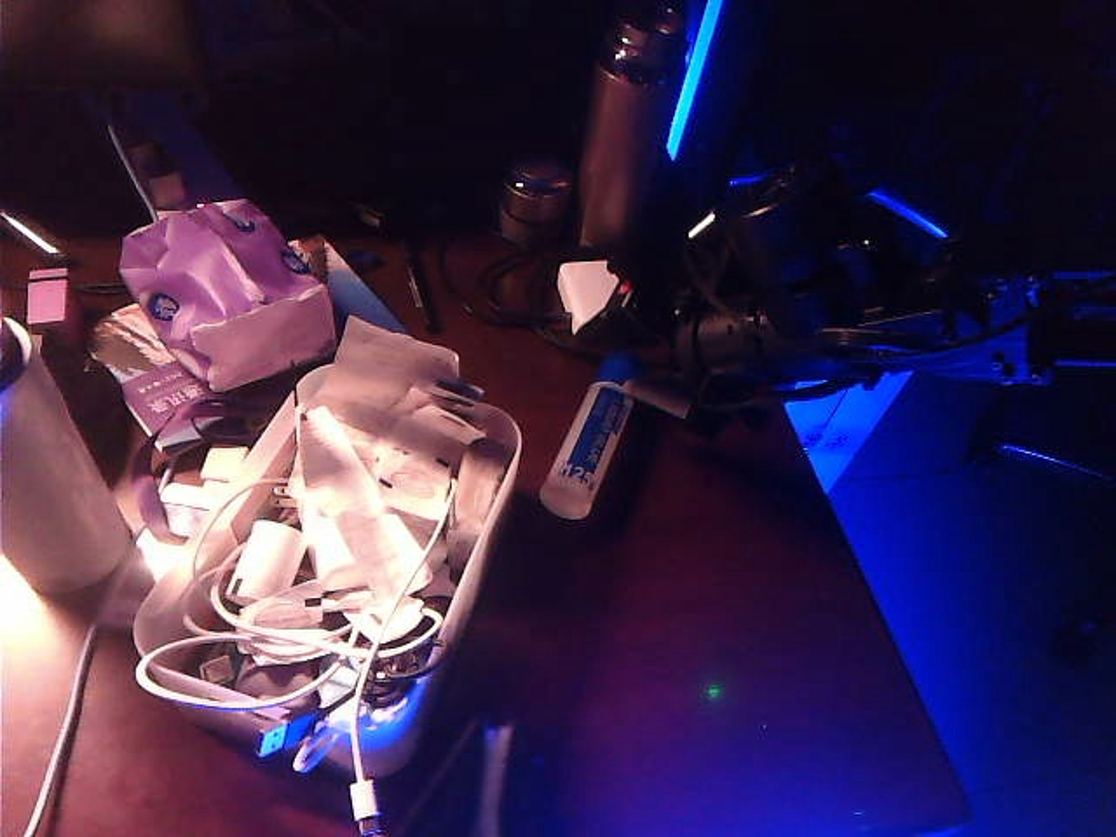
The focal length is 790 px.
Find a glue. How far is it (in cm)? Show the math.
Pixel: (592, 450)
Edge pixels: (571, 425), (615, 446)
Size in pixels = sqrt((615 - 571)**2 + (446 - 425)**2) = 49 px
True size ~ 3.8 cm
Depth = focal length * true size / size in pixels = 790 * 3.8 / 49 = 61.3 cm
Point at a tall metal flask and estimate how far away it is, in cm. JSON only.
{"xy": [626, 131], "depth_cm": 66.6}
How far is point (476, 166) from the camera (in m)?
0.807
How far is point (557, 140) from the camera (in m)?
0.836
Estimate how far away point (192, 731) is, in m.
0.451
